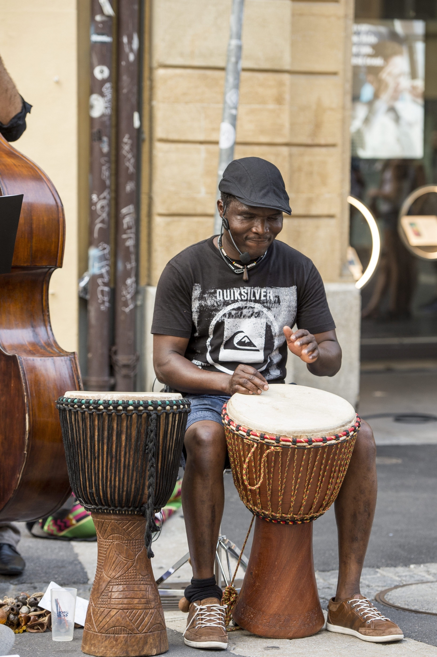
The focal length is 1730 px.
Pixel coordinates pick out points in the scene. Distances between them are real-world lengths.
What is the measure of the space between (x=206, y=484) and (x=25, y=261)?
1.05 m

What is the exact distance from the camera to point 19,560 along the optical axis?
20.7 feet

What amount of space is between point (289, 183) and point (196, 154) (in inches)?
31.3

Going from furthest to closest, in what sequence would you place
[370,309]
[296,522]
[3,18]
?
[370,309] → [3,18] → [296,522]

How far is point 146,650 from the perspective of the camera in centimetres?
487

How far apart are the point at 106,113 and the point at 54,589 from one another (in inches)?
250

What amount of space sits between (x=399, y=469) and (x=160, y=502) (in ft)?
15.1

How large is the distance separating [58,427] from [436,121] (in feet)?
42.1

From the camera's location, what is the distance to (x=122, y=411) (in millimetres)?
4898

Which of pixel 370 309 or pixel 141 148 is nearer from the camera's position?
pixel 141 148

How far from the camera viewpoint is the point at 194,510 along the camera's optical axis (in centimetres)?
512

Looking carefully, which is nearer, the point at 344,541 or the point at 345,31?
the point at 344,541

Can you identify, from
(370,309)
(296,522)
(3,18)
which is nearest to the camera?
(296,522)

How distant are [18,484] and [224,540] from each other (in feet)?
2.55

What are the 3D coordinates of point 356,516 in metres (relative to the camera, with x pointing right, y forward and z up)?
(0.42, 5.33, -0.58)

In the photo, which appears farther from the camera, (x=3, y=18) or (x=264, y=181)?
(x=3, y=18)

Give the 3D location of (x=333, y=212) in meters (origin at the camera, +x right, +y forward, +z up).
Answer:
(0.80, 12.02, 0.81)

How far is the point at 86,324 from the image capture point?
11414 millimetres

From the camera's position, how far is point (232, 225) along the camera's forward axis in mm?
5680

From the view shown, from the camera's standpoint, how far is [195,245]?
19.5 feet

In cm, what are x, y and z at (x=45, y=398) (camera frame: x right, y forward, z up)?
(-54, 537, -22)

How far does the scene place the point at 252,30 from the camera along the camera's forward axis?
11.3m

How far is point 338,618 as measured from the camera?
5.27 metres
